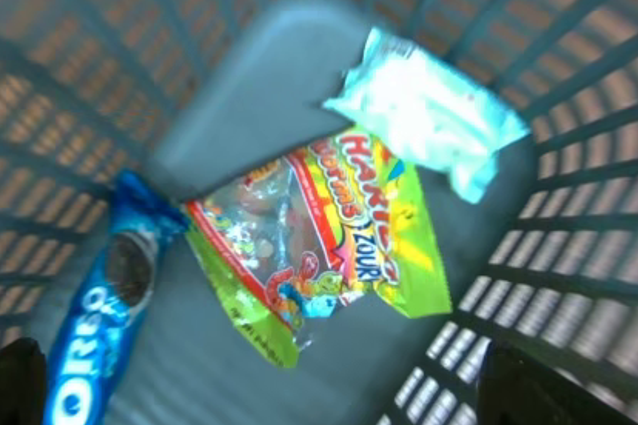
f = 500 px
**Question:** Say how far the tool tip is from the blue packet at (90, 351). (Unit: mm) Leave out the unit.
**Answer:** 236

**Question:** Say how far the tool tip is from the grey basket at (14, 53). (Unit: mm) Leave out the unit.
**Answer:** 173

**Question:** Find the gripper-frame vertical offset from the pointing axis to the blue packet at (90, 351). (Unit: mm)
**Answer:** down by 147

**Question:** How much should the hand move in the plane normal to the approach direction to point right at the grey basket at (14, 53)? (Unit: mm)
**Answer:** left by 98, up by 33

